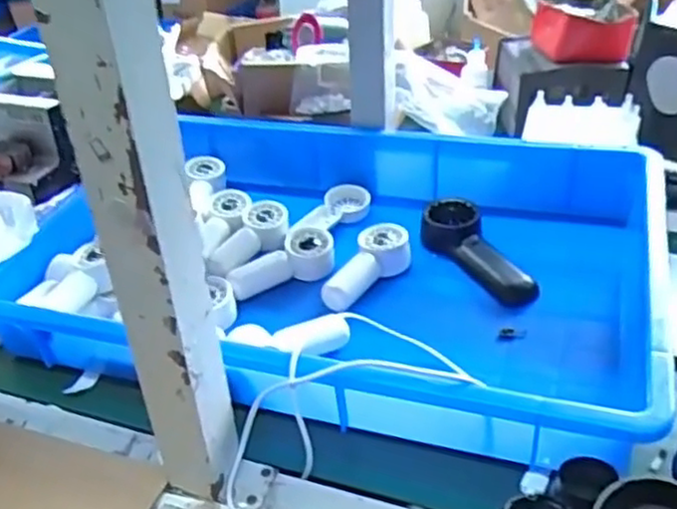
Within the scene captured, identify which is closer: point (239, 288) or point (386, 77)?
point (239, 288)

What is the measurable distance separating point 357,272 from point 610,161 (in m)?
0.284

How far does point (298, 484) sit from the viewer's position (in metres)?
0.503

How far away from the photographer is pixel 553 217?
0.774 metres

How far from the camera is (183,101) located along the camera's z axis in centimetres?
103.0

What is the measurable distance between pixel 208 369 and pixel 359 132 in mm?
431

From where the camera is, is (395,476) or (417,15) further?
(417,15)

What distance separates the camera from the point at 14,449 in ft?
1.731

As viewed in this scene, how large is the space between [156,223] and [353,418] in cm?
24.5

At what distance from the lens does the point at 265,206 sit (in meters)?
0.771

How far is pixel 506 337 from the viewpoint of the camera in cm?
62.8

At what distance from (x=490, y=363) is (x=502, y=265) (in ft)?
0.415

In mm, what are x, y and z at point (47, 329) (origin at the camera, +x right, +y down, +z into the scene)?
(-254, 65, 604)

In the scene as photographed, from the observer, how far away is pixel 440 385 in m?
0.487

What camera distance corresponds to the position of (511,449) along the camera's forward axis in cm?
51.1

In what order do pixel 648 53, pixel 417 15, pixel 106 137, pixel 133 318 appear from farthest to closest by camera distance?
1. pixel 417 15
2. pixel 648 53
3. pixel 133 318
4. pixel 106 137

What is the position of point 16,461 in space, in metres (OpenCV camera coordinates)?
(-0.245, 0.157, 0.519)

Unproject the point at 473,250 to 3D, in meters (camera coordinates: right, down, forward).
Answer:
(0.132, -0.003, 0.717)

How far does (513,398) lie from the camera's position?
1.562 ft

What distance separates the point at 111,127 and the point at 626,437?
0.351m

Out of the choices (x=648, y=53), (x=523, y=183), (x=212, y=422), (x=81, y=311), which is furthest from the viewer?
(x=648, y=53)

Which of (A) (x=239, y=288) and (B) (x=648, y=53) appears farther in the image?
(B) (x=648, y=53)

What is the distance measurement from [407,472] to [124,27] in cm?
38.6
